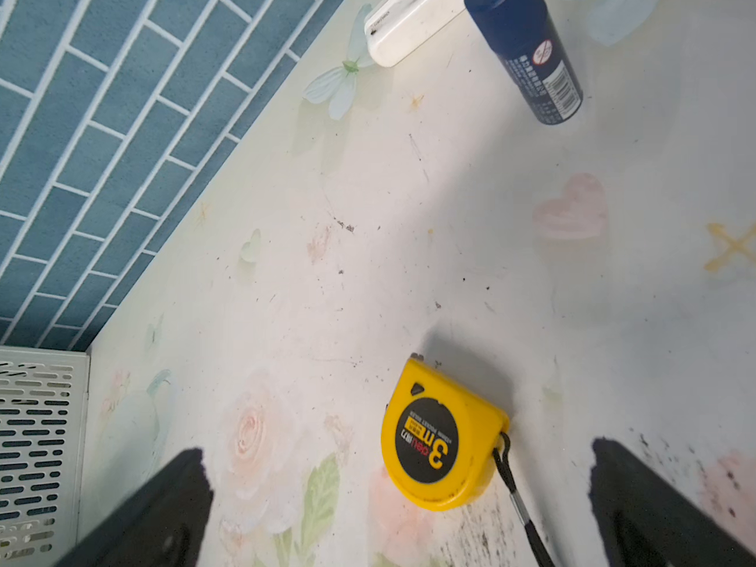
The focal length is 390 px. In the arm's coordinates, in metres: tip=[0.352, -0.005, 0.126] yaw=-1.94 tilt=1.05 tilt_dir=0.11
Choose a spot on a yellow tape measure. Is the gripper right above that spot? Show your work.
Yellow tape measure: at (443, 428)
Going straight down, the gripper lands at: (554, 445)
Error right in the image ≈ -0.042 m
Error up in the image ≈ 0.005 m
Image right, in the arm's axes = (cos(yaw), sin(yaw)) = (cos(-1.94), sin(-1.94)) = (-0.361, -0.933)
Image up, in the arm's axes = (-sin(yaw), cos(yaw)) = (0.933, -0.361)
Move = error right × image right + error up × image up = -0.042 × (-0.361, -0.933) + 0.005 × (0.933, -0.361) = (0.020, 0.037) m
Target = tip + move = (0.352, -0.005) + (0.020, 0.037) = (0.372, 0.032) m
Length of the move = √(0.020² + 0.037²) = 0.042 m
Lined up (within 0.02 m)? 0.042 ≥ 0.02, so no
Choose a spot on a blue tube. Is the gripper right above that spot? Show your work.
Blue tube: at (505, 4)
Going straight down, the gripper lands at: (554, 445)
Error right in the image ≈ 0.036 m (measured in the arm's xy plane; from this camera angle, the point appears left of the landing spot)
Error up in the image ≈ 0.145 m
Image right, in the arm's axes = (cos(yaw), sin(yaw)) = (cos(-1.94), sin(-1.94)) = (-0.361, -0.933)
Image up, in the arm's axes = (-sin(yaw), cos(yaw)) = (0.933, -0.361)
Move = error right × image right + error up × image up = 0.036 × (-0.361, -0.933) + 0.145 × (0.933, -0.361) = (0.122, -0.086) m
Target = tip + move = (0.352, -0.005) + (0.122, -0.086) = (0.474, -0.091) m
Length of the move = √(0.122² + (-0.086)²) = 0.149 m
Lined up (within 0.02 m)? 0.149 ≥ 0.02, so no
